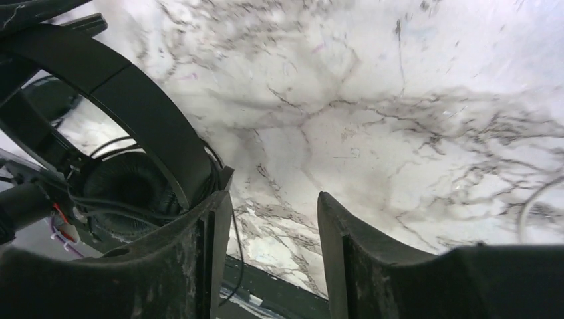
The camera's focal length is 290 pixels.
From this vantage point, how far off is the point at (x=465, y=61)? Use inches. 6.3
Now determine: the point at (x=269, y=86) or the point at (x=276, y=210), which is farther from the camera? point at (x=276, y=210)
With the point at (x=485, y=147) as zero, what's the depth of the point at (x=58, y=96)? Use inches. 3.9
How far apart are the point at (x=316, y=264) and the point at (x=213, y=183) in real space, point to point? Use inches. 6.0
Give the depth of the point at (x=213, y=183) relative to the camera. Use inches. 6.7
What's the distance to the point at (x=316, y=264) from the camera position? Use inches. 10.8
Estimate how far the point at (x=465, y=61) lies from the point at (x=58, y=96) in the physical scene. Use inches. 13.2
